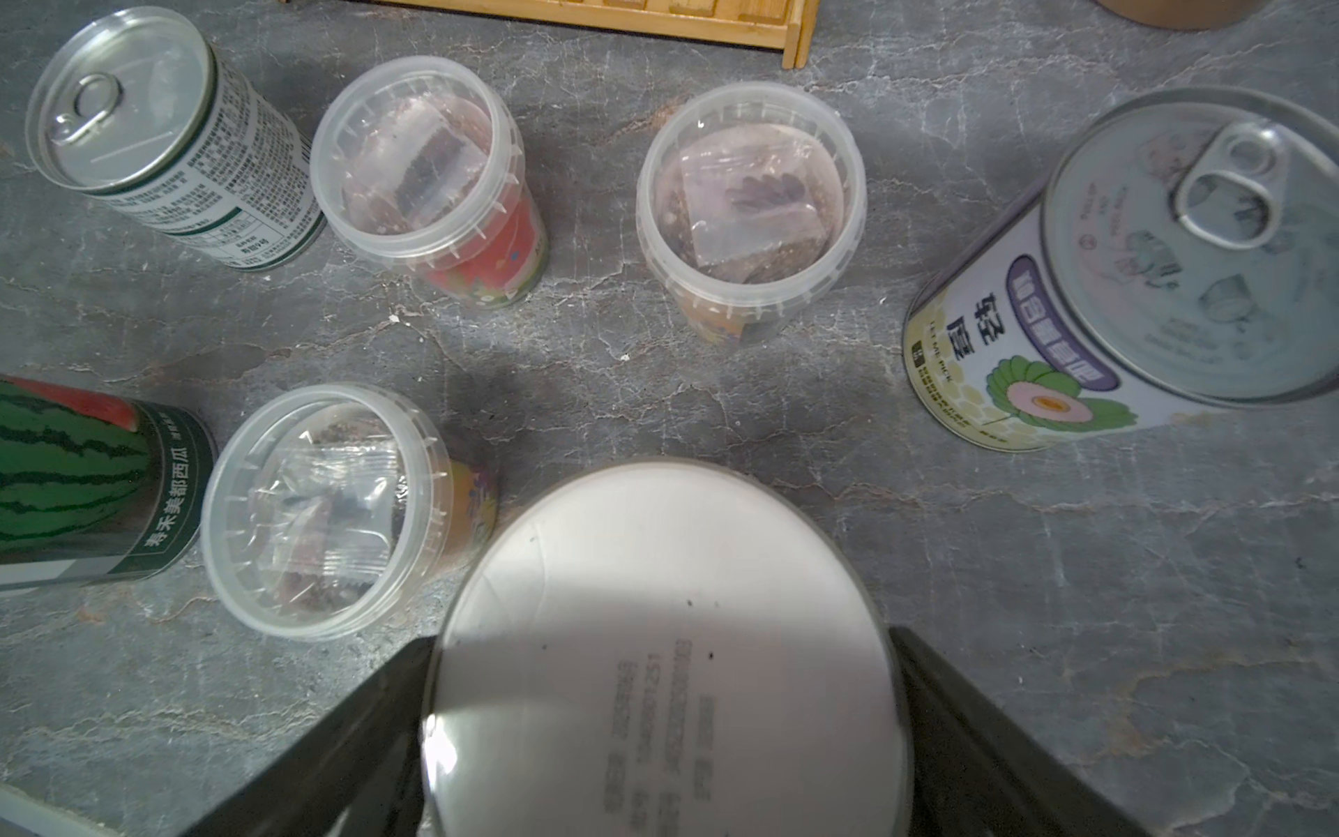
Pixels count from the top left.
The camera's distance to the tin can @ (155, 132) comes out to 17.7 cm.
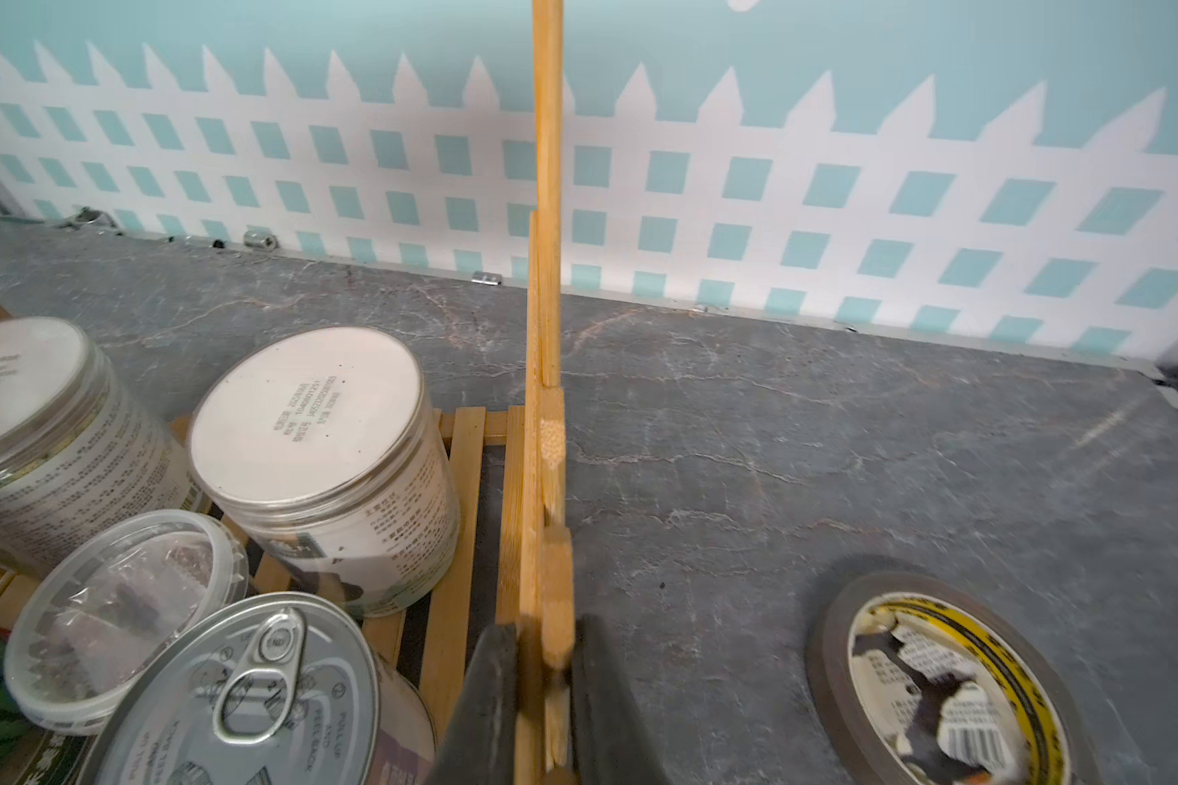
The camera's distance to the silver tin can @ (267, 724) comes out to 12.5 cm.
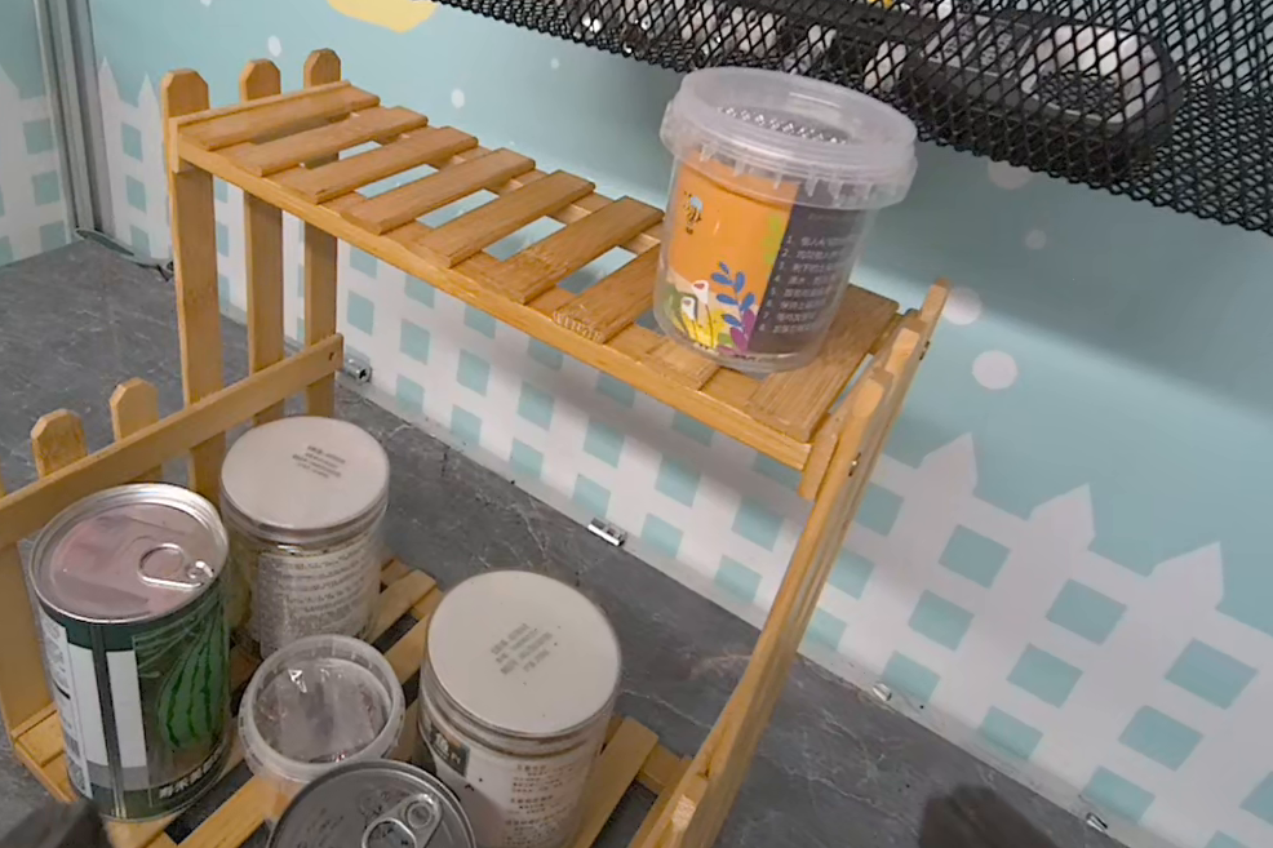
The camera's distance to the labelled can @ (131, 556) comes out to 35.7 cm.
